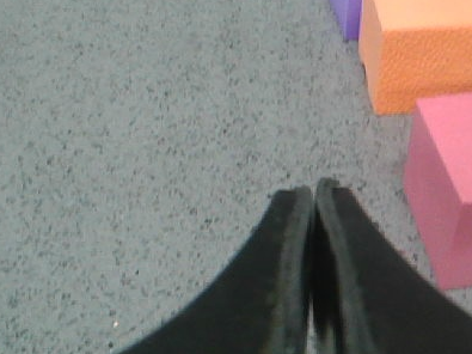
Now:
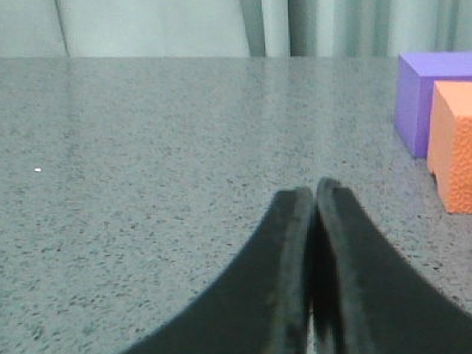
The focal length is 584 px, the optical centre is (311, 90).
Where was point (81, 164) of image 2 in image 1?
out of view
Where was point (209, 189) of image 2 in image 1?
[129, 102]
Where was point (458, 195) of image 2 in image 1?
[386, 100]
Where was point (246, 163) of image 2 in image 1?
[168, 61]
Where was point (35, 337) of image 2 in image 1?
out of view
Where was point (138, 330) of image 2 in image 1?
[65, 297]
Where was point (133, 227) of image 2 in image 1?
[49, 163]
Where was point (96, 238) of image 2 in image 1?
[11, 181]
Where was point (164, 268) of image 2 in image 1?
[86, 215]
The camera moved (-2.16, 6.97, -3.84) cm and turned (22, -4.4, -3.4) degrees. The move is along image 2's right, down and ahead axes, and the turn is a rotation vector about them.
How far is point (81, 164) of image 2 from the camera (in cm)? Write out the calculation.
Same point in image 1: out of view, so can't triangulate
Depth: about 39.1 cm
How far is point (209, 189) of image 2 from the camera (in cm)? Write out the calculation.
Same point in image 1: (129, 102)
Lens distortion: small
Corrected for the turn = (129, 102) rotated by (-22, 4.4, 3.4) degrees = (157, 326)
Disparity in y = 326 - 189 = 137 px
Pixels from centre = 326 - 90 = 236 px
Depth = (focal length * move down - pixels from centre * move ahead) / disparity = (584 * 6.97 - 236 * (-3.84)) / 137 = (4070.48 - (-906.24)) / 137 = 4976.72 / 137 = 36.3 cm
